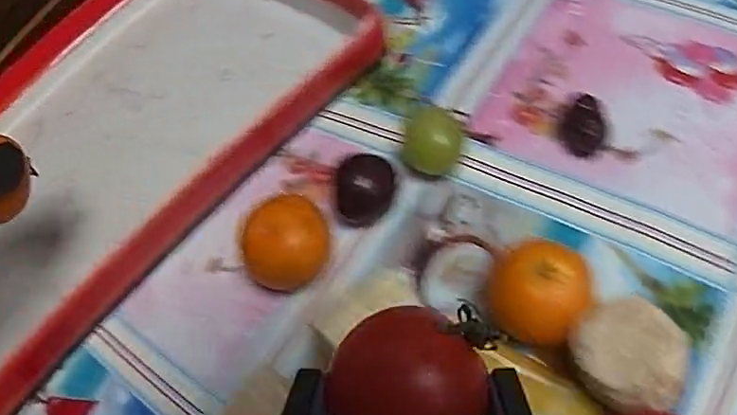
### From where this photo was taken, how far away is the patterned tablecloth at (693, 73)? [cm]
23.9 cm

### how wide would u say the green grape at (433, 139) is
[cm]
2.5 cm

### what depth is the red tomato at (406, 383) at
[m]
0.106 m

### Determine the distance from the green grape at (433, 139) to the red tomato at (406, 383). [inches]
5.3 in

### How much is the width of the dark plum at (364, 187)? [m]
0.025 m

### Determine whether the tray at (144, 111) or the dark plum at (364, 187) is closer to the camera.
the dark plum

